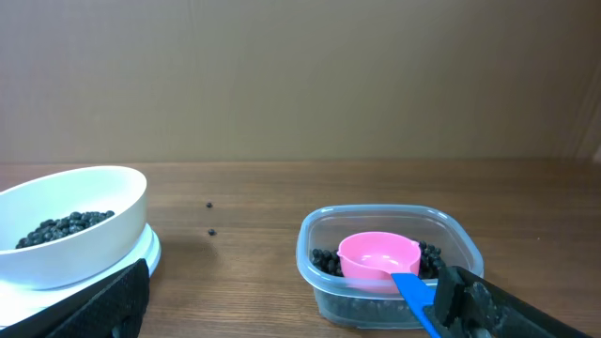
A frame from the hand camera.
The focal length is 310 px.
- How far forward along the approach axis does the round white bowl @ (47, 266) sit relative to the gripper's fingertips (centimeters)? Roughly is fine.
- around 13 centimetres
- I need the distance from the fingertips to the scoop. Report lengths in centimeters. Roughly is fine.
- around 22 centimetres
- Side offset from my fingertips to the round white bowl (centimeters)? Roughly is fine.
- left by 22 centimetres
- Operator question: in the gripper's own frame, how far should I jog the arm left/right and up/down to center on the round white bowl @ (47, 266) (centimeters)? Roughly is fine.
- left by 22 centimetres; down by 11 centimetres
